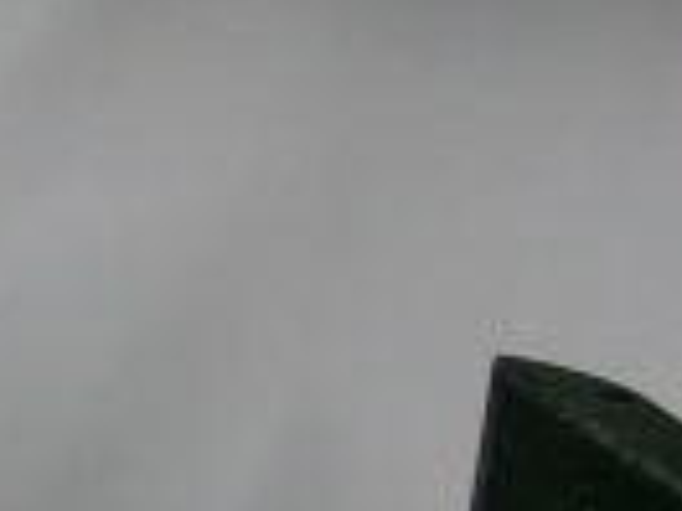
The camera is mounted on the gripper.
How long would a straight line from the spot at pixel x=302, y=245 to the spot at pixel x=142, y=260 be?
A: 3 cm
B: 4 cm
A
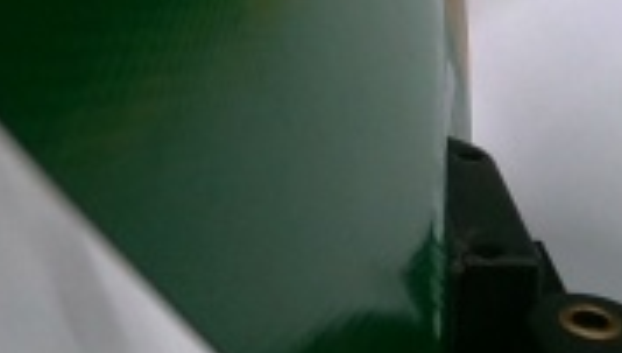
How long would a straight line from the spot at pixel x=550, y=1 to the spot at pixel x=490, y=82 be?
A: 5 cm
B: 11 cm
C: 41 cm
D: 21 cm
A
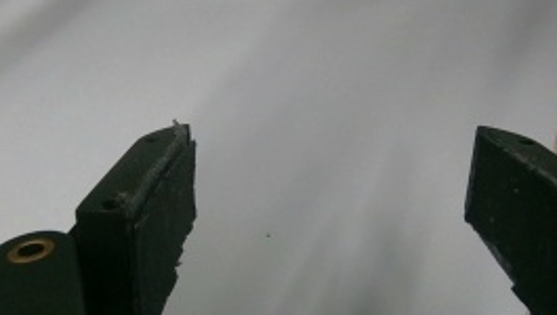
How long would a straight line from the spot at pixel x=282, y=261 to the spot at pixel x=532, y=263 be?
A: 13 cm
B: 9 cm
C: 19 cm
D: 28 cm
B
